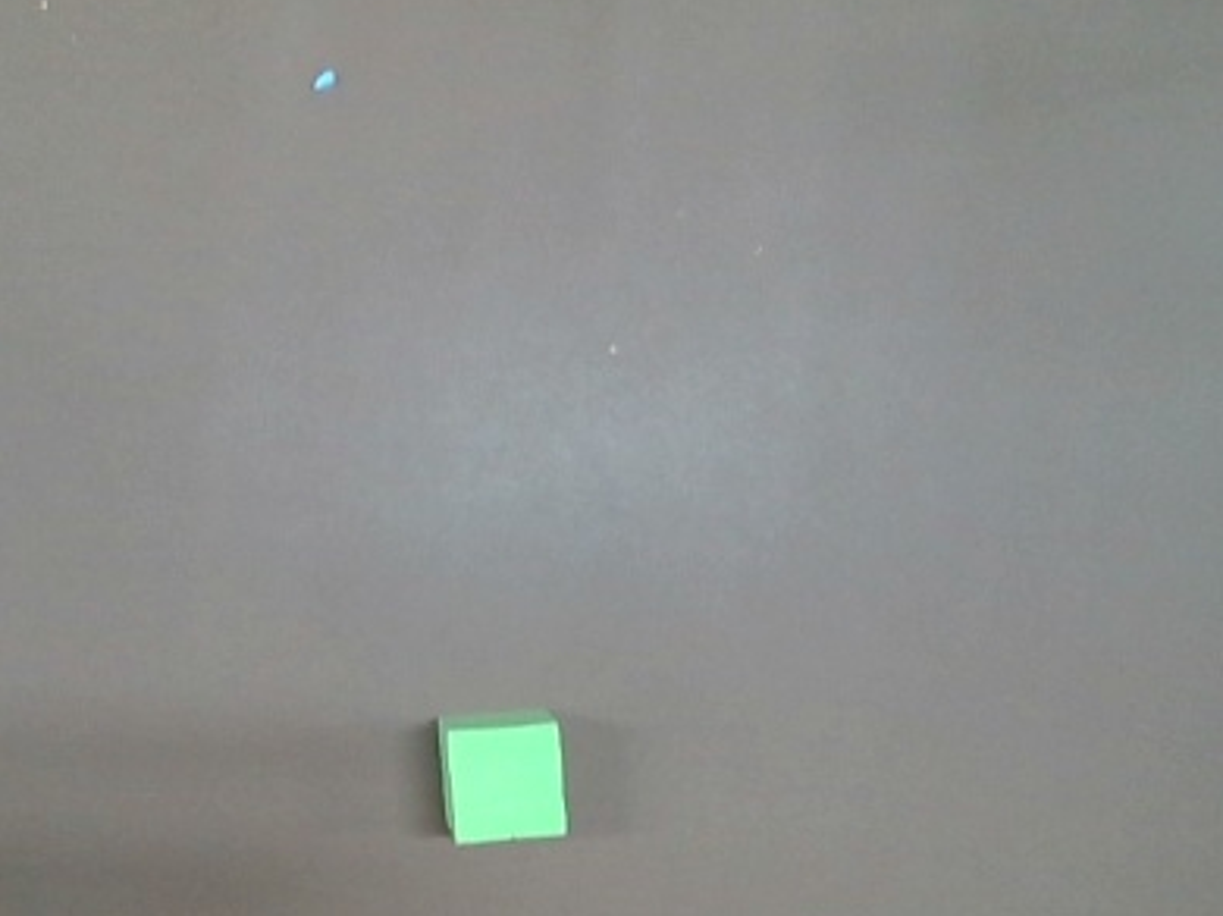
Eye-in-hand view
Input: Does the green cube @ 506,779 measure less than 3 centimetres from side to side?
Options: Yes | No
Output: No
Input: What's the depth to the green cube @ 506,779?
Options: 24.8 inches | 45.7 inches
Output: 24.8 inches
